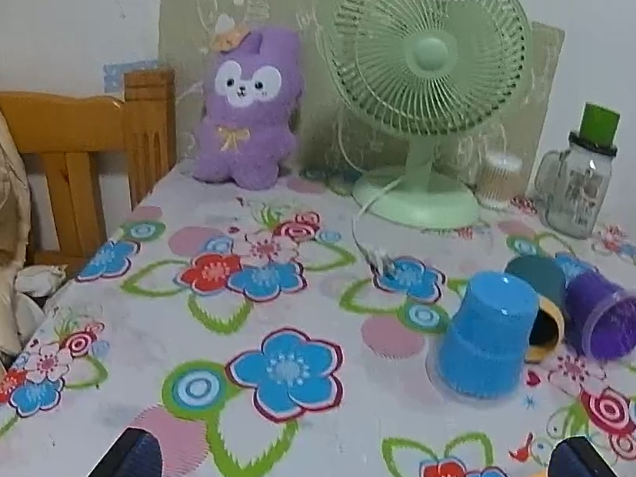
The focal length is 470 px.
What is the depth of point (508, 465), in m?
0.292
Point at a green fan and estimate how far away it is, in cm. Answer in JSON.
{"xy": [429, 36], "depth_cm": 41.1}
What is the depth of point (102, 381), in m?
0.308
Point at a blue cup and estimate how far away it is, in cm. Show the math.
Position in the image: (481, 359)
Edges: (471, 395), (503, 273)
Size in the image = sqrt((503 - 471)^2 + (395 - 273)^2) = 126 px
Physical size: about 9.1 cm
Distance from the camera = focal length * physical size / size in the image = 470 * 9.1 / 126 = 33.9 cm
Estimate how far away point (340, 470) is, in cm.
27.9
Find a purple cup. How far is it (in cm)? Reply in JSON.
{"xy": [608, 328], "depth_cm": 41.6}
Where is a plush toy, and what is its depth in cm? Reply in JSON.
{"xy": [254, 78], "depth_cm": 56.4}
